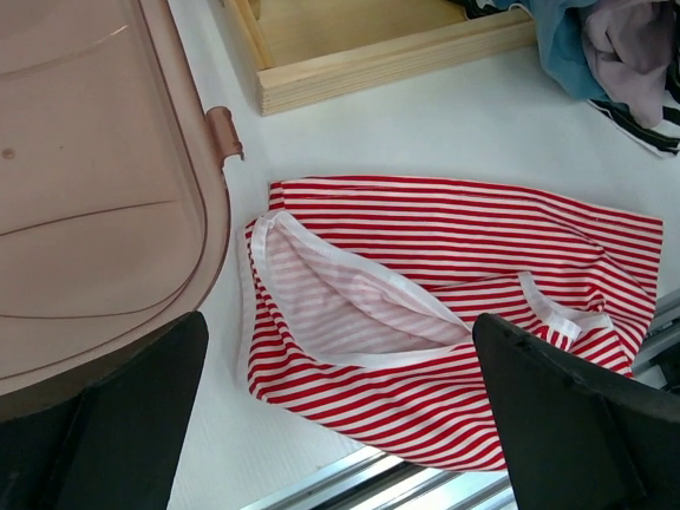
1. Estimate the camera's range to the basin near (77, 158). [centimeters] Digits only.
40.4
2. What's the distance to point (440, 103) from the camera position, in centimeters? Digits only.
47.7
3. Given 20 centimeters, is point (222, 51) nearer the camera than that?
no
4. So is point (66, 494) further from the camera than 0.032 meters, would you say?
yes
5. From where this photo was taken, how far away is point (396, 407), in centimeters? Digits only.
35.7
